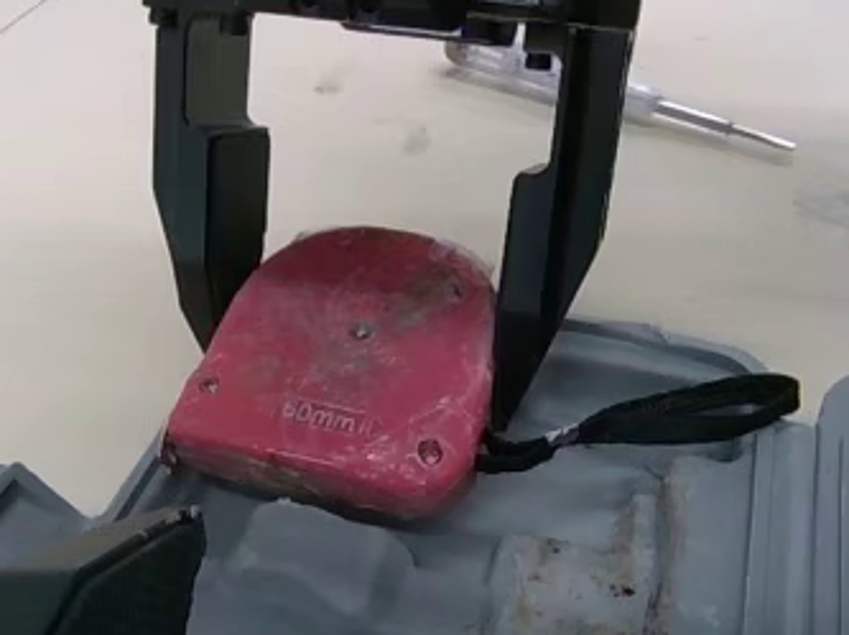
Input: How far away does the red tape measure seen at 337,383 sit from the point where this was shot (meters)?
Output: 0.189 m
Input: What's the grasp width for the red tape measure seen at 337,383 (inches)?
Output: 2.2 in
